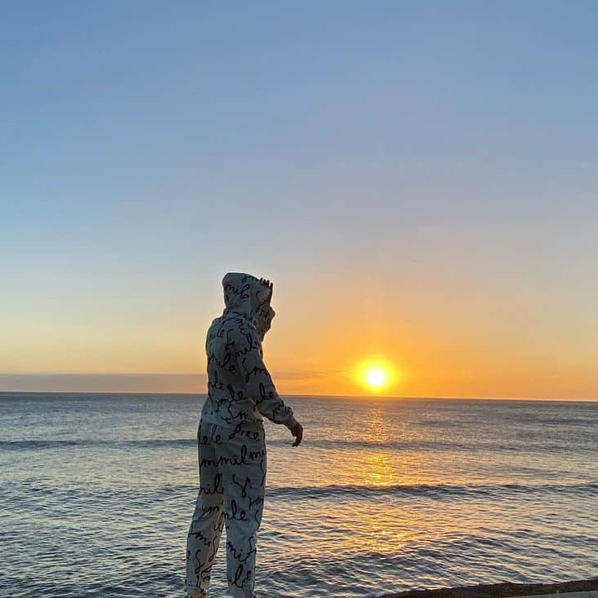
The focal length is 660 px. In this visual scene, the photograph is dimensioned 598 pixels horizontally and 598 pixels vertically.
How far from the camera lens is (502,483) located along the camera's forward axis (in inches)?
965

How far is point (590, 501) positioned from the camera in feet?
66.1

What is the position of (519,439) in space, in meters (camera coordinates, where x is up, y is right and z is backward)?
(-10.88, 17.02, -52.51)

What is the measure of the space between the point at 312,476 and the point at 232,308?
2325cm

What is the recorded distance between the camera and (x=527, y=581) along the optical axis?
35.4 ft

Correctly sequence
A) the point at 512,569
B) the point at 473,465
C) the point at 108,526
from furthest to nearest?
the point at 473,465 > the point at 108,526 > the point at 512,569

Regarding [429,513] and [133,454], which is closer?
[429,513]

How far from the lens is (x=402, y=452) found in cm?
3975

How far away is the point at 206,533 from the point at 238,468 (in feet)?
1.61

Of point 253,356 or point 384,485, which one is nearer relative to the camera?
point 253,356

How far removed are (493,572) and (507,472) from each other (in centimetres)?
1806

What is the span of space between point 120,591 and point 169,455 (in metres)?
23.7

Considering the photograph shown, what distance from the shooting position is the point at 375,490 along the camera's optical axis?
21.9 meters

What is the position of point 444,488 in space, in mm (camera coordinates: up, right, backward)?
(-6444, 4925, -23054)

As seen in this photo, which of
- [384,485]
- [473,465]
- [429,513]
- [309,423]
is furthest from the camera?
[309,423]

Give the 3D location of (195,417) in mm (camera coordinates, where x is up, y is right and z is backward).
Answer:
(-14239, -12411, -79900)

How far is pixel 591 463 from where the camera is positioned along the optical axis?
3314 centimetres

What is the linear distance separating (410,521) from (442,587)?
6.22m

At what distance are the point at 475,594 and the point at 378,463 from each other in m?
24.8

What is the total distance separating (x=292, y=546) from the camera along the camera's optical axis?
13.0 metres

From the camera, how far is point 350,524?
15697 millimetres

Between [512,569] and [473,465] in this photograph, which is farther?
[473,465]

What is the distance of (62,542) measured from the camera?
518 inches
